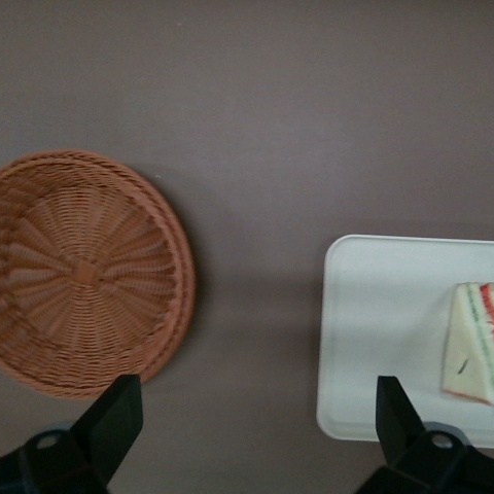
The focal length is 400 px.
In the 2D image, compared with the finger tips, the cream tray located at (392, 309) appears higher.
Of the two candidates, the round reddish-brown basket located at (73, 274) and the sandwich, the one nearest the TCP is the sandwich.
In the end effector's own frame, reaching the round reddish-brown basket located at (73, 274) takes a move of 260 mm left, 31 mm down and 335 mm forward.
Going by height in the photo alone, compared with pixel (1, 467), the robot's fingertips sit higher.
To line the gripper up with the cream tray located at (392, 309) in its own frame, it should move 140 mm right and 74 mm down.
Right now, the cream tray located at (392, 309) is 363 mm from the gripper tips.
